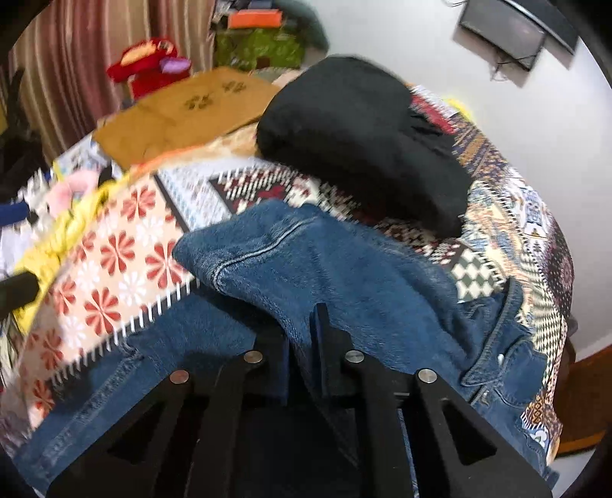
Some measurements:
What is the distance between the surface at <411, 77> and the denim garment at <344, 269>, measured point to point?
(1) 2.554 m
(2) 1.297 m
=> 2
Guess how far the denim garment at <344, 269> is from the lens.
(1) 0.079 m
(2) 0.150 m
=> 2
Find the distance between the surface at <112, 219> and the camera.
(1) 0.167 m
(2) 0.338 m
(3) 0.082 m
(4) 0.686 m
=> 1
At what distance from the camera does the surface at <363, 366> appear?
(1) 0.029 m
(2) 0.071 m
(3) 0.045 m
(4) 0.113 m
=> 2
